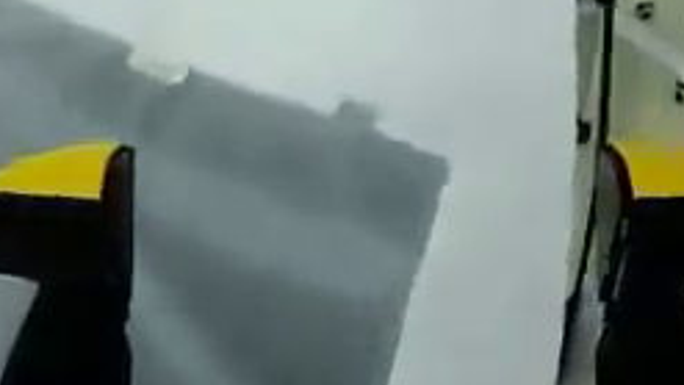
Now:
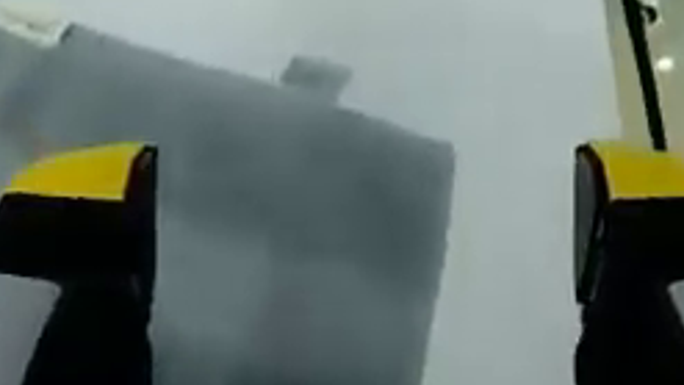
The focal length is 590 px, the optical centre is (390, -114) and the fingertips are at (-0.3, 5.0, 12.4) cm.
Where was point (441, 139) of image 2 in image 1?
[440, 155]
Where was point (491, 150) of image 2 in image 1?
[479, 164]
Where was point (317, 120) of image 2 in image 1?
[356, 141]
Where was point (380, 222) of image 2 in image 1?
[394, 206]
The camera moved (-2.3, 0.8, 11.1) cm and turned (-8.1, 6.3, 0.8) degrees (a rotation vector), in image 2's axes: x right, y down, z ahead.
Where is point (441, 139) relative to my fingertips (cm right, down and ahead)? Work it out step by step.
Match in image 1: (440, 155)
Lens distortion: too large to triangulate
Estimated depth ~ 20.8 cm
Right of the camera ~ 1.9 cm
Down from the camera ~ 9.6 cm
Offset = (right, down, depth) - fingertips = (1.9, 9.6, 20.8) - (-0.3, 5.0, 12.4) = (2.2, 4.6, 8.4) cm
Would the fingertips close on that exact spot? no
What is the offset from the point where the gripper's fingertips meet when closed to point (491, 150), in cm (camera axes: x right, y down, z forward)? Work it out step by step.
Match in image 1: (479, 164)
Lens distortion: too large to triangulate
Estimated depth ~ 20.6 cm
Right of the camera ~ 3.9 cm
Down from the camera ~ 10.1 cm
Offset = (right, down, depth) - fingertips = (3.9, 10.1, 20.6) - (-0.3, 5.0, 12.4) = (4.2, 5.1, 8.2) cm
Would the fingertips close on that exact spot? no
